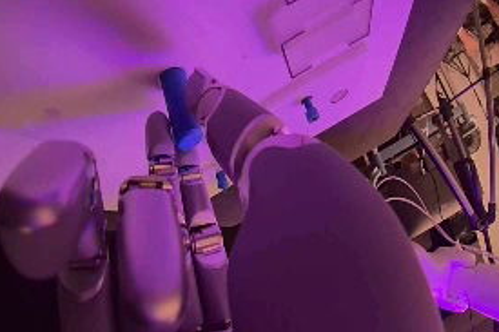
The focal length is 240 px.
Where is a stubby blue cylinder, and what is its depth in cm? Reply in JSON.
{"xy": [187, 131], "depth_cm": 12.5}
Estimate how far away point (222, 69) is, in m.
0.166
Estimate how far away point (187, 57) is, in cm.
14.2
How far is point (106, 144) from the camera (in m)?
0.179
